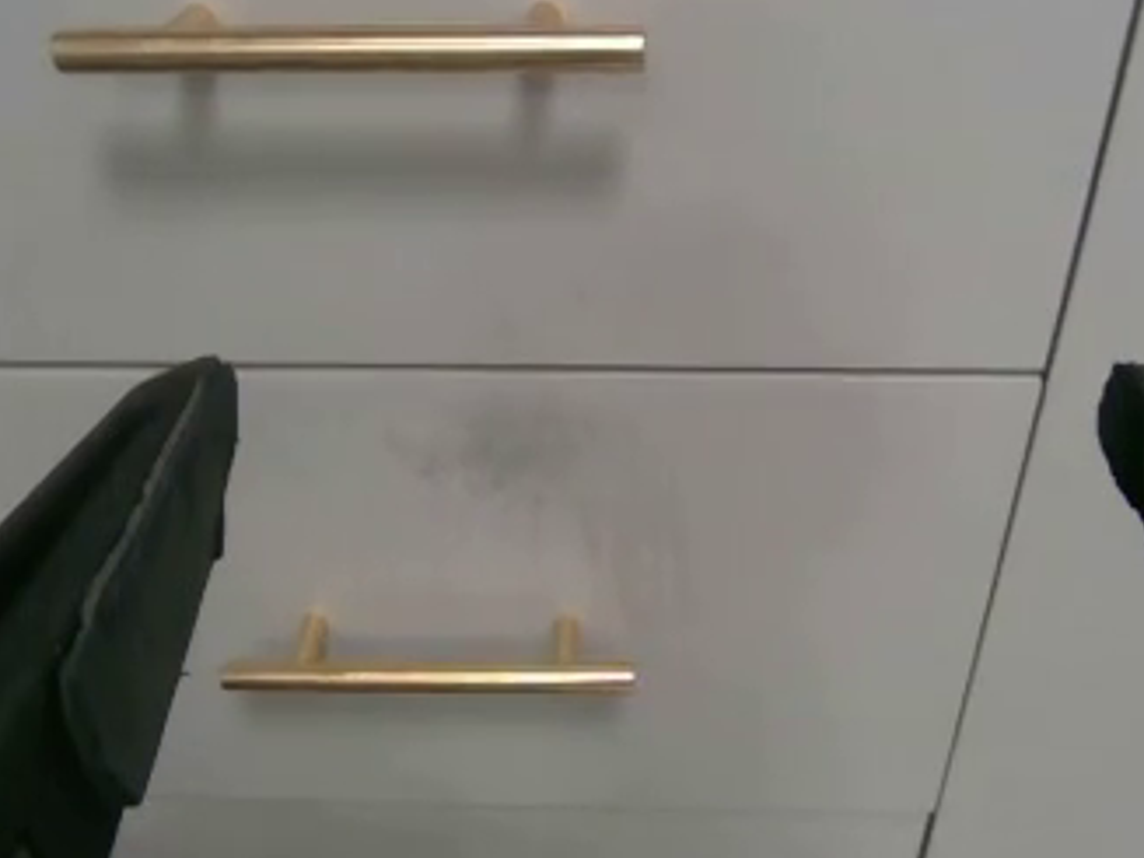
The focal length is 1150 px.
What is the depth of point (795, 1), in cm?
31.7
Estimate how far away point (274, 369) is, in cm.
38.7
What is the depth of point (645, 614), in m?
0.450
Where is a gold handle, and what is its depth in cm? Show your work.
Pixel: (190, 43)
Endpoints: (54, 38), (641, 38)
Span in pixels = 641 - 54 = 587 px
Real span ≈ 15.3 cm
Distance = focal length · real span / span in pixels = 1150 · 15.3 / 587 = 30.0 cm
